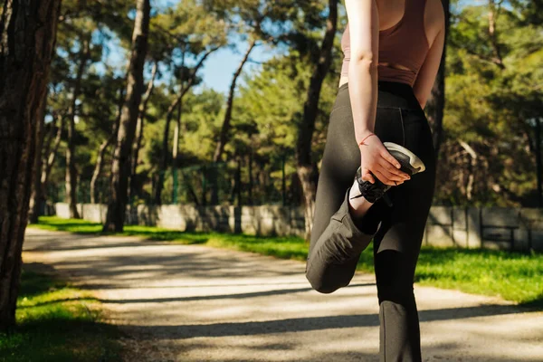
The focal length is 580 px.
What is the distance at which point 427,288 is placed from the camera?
594cm

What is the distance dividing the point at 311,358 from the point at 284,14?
15537mm

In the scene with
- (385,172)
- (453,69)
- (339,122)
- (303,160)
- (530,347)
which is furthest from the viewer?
(453,69)

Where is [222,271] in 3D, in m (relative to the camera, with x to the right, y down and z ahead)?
(-0.66, 1.21, 7.75)

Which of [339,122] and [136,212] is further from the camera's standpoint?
[136,212]

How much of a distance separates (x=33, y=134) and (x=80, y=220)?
24.1 meters

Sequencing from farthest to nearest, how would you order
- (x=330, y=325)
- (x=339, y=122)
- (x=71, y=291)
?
(x=71, y=291) > (x=330, y=325) > (x=339, y=122)

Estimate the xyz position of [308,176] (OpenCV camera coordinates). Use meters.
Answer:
(0.71, -0.08, 11.16)

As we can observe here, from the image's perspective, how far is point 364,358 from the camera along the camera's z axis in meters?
3.50

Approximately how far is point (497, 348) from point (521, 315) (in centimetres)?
105

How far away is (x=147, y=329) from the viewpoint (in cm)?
448

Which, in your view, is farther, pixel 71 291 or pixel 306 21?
pixel 306 21

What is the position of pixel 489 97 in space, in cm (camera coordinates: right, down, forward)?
(728, -280, 1934)

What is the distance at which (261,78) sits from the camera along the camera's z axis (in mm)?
34375

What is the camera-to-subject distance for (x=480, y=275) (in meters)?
6.22

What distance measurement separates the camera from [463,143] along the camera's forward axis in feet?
83.9

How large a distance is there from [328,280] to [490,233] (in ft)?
26.5

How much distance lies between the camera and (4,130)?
13.3 feet

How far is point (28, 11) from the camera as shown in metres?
4.18

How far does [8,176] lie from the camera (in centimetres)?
404

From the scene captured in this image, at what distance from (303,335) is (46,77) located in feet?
8.84

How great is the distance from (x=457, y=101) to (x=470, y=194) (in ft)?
39.4

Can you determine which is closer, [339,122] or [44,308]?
[339,122]
